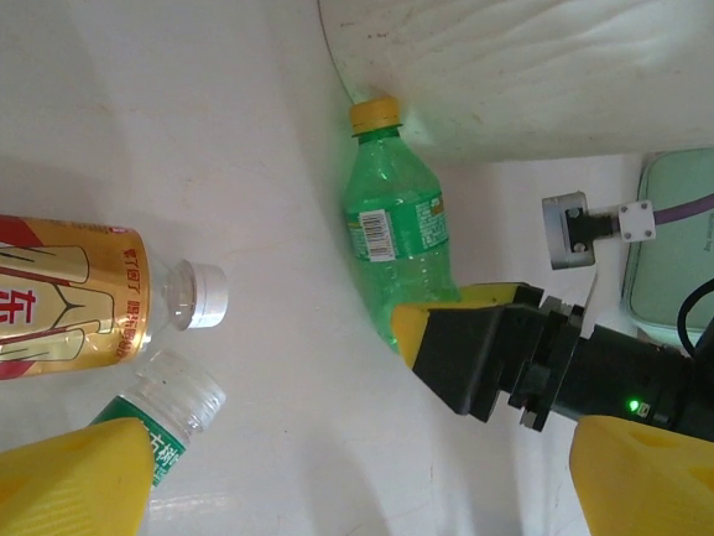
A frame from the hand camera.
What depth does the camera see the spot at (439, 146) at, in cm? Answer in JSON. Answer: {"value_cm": 32.6}
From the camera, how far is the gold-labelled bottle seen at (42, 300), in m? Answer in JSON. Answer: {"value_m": 0.162}
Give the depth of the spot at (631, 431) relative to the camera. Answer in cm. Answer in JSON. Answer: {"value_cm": 8.3}
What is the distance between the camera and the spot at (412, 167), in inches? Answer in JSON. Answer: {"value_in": 11.7}
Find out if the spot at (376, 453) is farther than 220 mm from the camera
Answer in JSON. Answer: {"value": true}
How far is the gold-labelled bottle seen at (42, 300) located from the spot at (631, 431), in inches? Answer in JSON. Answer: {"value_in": 6.8}
